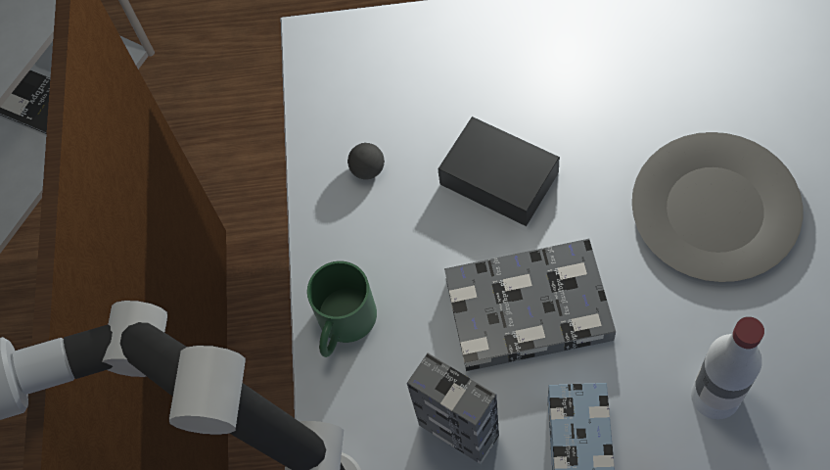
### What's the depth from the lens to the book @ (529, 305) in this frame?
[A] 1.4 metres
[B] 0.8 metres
A

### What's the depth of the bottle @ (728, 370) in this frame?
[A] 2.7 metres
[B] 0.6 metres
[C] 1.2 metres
C

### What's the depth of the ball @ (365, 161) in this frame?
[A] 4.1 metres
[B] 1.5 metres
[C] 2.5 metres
B

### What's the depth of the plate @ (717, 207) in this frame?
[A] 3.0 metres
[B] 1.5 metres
B

